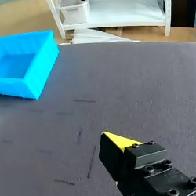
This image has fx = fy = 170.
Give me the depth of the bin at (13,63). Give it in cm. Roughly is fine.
About 43cm.
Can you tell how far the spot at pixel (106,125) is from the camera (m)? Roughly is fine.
I'd estimate 0.30m.
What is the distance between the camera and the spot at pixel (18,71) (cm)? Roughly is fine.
Close to 41cm.
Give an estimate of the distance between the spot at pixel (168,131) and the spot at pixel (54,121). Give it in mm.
approx 217mm
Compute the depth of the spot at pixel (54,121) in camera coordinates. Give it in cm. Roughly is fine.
Roughly 32cm.
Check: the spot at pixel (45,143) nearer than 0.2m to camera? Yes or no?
No
